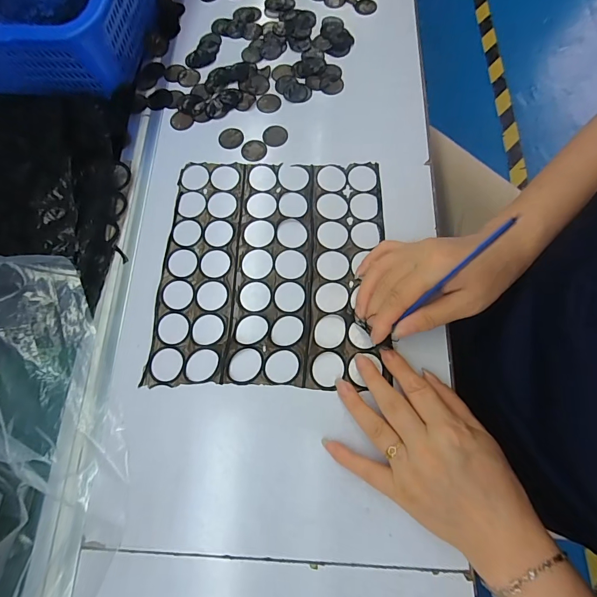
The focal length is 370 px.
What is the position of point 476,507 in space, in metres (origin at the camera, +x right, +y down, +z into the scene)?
(0.118, 0.140, 0.257)

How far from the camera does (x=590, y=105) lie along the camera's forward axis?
124.7 cm

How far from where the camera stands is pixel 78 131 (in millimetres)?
394

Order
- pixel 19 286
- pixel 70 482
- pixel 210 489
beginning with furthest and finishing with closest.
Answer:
pixel 210 489
pixel 19 286
pixel 70 482

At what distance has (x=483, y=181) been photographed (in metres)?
0.527

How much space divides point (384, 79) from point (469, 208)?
0.219 meters

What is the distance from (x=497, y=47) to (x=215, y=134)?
1424 millimetres

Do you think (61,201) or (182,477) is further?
(61,201)

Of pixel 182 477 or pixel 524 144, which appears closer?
pixel 182 477

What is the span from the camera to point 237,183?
1.275 feet

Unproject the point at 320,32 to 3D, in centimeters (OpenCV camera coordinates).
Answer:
(2.6, -32.8, 44.7)

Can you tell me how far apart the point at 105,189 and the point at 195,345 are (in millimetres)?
200

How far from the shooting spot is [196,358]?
33.6cm

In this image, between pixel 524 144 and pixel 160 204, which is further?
pixel 524 144

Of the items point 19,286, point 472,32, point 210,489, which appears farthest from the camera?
point 472,32

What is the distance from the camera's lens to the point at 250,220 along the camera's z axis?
0.375 metres

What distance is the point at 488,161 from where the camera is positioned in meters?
1.191

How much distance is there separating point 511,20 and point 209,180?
63.48 inches

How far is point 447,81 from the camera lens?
1301 millimetres

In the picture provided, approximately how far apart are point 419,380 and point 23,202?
0.427m

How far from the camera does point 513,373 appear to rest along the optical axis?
0.289m

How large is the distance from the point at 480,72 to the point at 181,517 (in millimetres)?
1586

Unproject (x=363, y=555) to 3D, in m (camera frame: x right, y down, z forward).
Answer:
(0.048, 0.194, 0.289)
